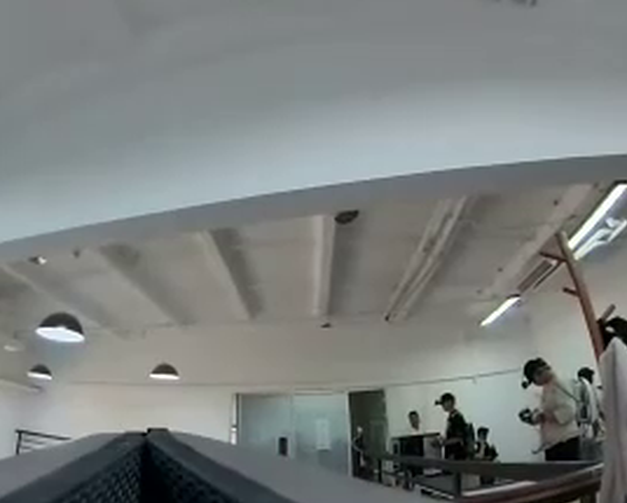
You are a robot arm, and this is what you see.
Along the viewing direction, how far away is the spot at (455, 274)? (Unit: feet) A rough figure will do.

19

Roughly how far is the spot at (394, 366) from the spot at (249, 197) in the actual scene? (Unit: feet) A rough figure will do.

19

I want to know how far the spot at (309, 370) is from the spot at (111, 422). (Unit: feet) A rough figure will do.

12

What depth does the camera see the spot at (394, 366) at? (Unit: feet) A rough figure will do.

21

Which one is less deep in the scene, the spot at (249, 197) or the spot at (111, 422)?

spot at (249, 197)

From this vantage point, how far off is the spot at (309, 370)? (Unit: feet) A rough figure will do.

21

